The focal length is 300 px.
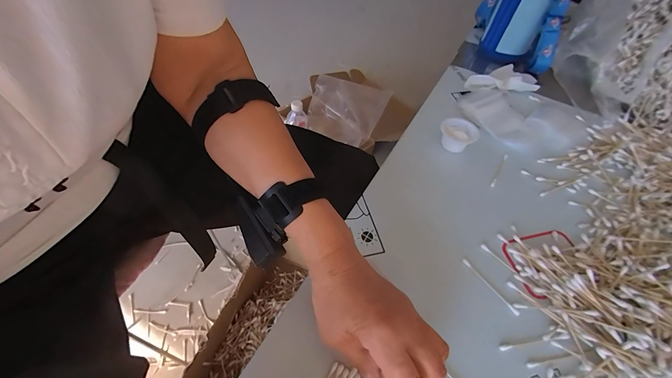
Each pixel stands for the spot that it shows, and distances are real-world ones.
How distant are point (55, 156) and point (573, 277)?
0.435 metres

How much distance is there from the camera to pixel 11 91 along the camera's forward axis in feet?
0.455

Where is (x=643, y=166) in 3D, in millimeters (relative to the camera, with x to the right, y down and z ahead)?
(430, -31, 425)

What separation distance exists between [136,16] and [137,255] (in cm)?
27.6

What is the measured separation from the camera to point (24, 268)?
23.4 cm

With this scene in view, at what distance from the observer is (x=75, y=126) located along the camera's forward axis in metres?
0.166

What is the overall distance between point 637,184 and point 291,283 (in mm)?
663

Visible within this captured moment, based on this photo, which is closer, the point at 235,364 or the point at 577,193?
the point at 577,193

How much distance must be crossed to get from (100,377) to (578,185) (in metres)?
0.555

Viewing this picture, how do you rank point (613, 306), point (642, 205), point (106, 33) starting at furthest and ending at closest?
point (642, 205), point (613, 306), point (106, 33)

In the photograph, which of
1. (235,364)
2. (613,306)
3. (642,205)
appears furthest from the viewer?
(235,364)

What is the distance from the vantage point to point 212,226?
0.380 m

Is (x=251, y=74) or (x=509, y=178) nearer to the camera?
(x=251, y=74)

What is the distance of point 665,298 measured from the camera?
301 millimetres

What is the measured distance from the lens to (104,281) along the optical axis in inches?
11.33

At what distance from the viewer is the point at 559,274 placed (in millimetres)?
323

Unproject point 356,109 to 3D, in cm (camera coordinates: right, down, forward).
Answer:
(6.9, -27.0, 103.1)

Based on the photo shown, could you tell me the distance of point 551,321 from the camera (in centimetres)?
30.4

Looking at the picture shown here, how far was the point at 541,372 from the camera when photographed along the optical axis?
11.01 inches

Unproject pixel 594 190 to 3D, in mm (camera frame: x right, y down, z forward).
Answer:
(351, 2, 412)

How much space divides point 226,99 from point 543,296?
369 mm

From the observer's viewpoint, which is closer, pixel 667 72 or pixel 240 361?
pixel 667 72

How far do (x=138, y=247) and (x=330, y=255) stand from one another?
254 mm
